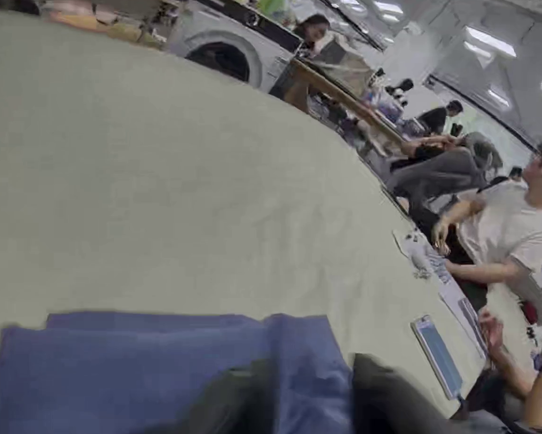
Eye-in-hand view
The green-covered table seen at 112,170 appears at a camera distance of 26.8 cm.
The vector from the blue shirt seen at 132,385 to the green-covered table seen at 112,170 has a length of 22.2 cm.
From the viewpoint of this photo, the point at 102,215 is 22.2 cm away.
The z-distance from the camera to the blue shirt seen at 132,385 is 13.6 cm.
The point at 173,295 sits 21.0 cm from the camera.
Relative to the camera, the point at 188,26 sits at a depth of 99.1 cm.
